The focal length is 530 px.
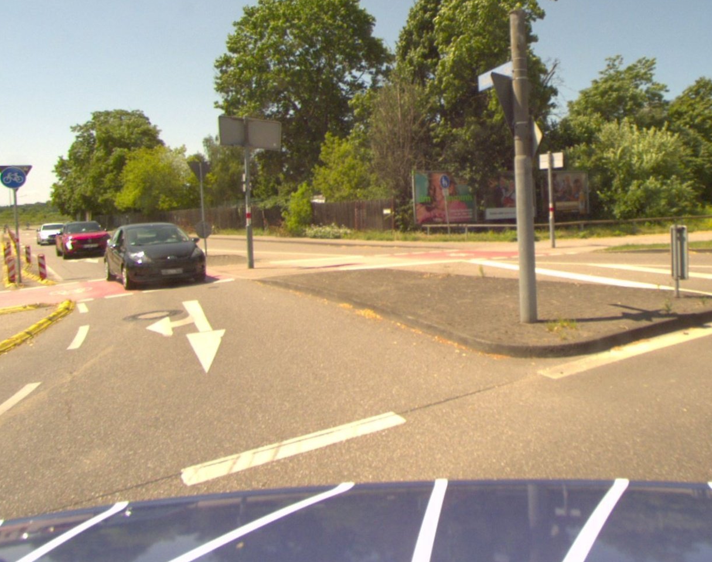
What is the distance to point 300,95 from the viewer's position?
145 feet

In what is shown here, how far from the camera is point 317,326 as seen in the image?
8.15 metres

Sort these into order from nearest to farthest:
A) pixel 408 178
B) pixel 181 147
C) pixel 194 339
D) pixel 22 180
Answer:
pixel 194 339, pixel 22 180, pixel 408 178, pixel 181 147

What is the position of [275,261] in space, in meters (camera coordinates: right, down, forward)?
(-2.69, -0.75, 19.07)

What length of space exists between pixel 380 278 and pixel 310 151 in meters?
38.3

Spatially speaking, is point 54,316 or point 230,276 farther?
point 230,276

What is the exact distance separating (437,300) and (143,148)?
188 ft

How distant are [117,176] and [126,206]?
5601 mm

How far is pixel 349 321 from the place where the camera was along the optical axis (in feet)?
27.3

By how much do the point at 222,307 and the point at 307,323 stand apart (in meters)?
2.66

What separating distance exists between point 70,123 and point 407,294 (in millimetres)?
71332

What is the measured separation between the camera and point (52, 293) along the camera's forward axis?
1450 cm

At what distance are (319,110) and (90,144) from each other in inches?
1482

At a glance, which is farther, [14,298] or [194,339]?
[14,298]

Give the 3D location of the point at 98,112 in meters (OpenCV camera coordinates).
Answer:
(-31.62, -21.30, 70.10)

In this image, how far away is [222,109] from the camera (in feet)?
152

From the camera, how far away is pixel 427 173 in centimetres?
2619

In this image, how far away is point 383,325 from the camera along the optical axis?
7.63 m

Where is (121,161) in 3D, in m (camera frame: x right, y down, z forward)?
(-24.10, -12.79, 59.12)

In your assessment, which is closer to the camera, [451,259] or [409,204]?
[451,259]

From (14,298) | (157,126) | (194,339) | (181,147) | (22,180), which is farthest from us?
(157,126)

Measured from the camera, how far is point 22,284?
1704 cm

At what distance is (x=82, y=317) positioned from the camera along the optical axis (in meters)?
10.5
